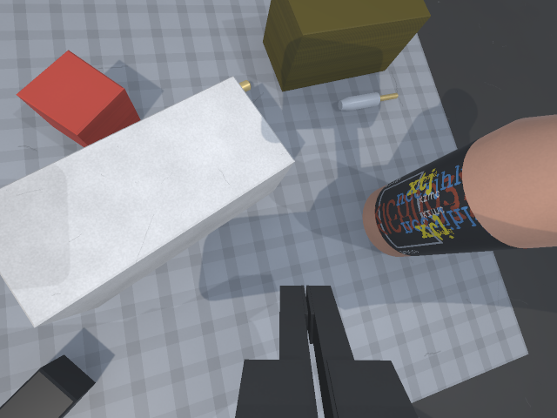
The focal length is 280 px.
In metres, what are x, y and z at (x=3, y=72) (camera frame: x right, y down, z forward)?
(-0.153, -0.076, 0.154)

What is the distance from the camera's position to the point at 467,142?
0.216 metres

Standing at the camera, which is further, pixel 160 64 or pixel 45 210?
pixel 160 64

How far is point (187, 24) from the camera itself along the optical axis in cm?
18.5

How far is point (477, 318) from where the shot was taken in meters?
0.185

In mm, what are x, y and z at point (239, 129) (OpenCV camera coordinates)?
(-17, -35, 121)

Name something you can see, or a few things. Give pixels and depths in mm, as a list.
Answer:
- box (134, 201): 105 mm
- block (49, 392): 114 mm
- bottle (473, 197): 104 mm
- plug (364, 101): 192 mm

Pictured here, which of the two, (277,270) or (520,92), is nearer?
(277,270)

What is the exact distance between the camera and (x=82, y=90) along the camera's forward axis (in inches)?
5.13

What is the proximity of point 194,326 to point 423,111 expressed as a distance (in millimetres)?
218

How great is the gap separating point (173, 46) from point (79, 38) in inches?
2.11

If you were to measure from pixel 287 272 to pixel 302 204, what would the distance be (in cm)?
4.3

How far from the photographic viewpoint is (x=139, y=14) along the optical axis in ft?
0.588

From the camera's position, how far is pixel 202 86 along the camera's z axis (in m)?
0.178

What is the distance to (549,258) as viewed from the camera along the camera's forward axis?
0.209 metres

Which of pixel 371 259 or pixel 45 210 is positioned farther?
pixel 371 259

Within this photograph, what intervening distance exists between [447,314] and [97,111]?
232 millimetres

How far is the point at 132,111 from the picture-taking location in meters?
0.153
